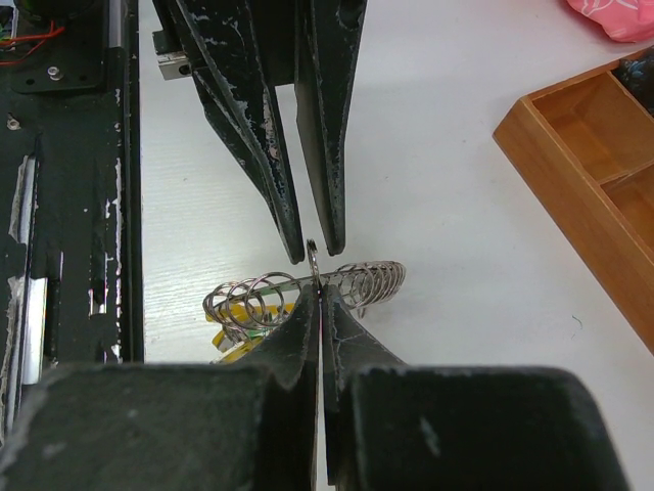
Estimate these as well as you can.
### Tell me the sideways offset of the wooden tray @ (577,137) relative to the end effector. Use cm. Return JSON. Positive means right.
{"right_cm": 22.5}

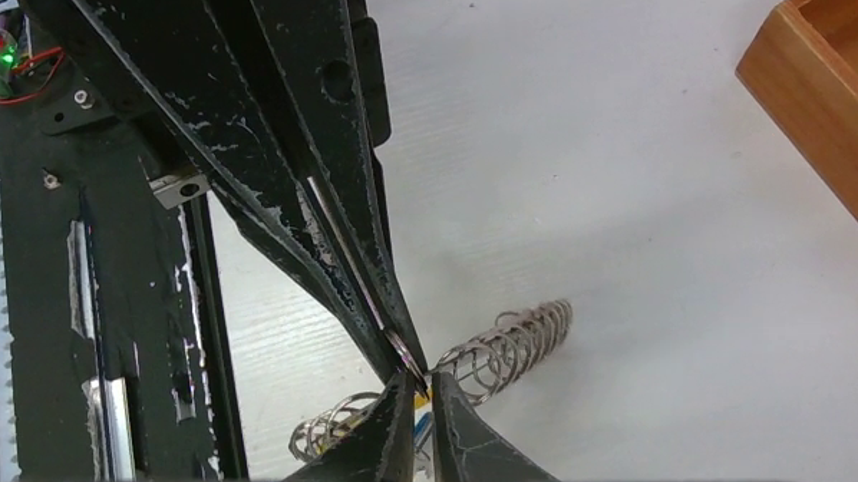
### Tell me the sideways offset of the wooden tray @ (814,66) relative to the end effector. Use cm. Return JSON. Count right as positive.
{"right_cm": 16.8}

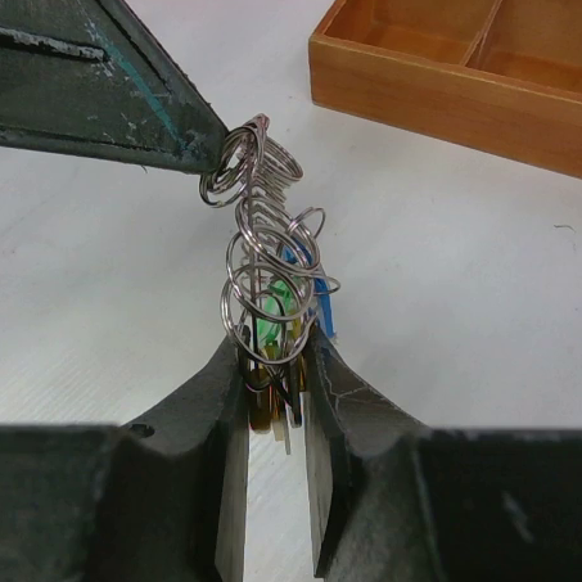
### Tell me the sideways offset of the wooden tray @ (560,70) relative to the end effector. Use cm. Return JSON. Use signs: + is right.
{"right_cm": 17.7}

